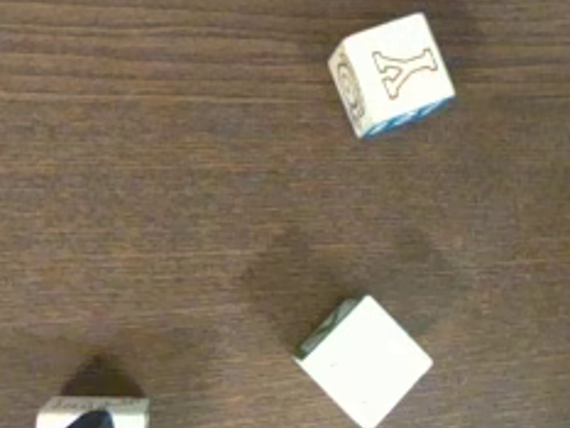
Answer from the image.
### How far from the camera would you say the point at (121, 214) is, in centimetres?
~27.6cm

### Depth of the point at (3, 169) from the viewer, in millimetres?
~273mm

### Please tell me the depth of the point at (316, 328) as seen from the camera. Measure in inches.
~11.0in

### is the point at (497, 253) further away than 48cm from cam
no

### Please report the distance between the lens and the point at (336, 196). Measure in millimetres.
~284mm

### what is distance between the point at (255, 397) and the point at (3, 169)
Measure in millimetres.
~114mm

